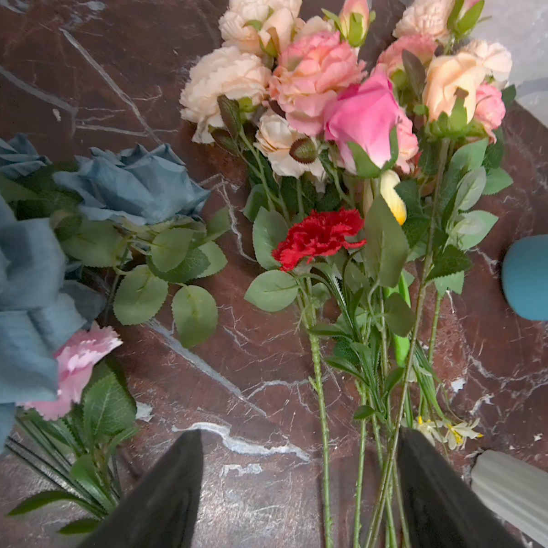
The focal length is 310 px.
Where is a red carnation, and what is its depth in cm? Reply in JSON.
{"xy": [317, 237], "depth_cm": 21.4}
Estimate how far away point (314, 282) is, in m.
0.28
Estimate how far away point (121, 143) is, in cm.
24.5
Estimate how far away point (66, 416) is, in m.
0.17
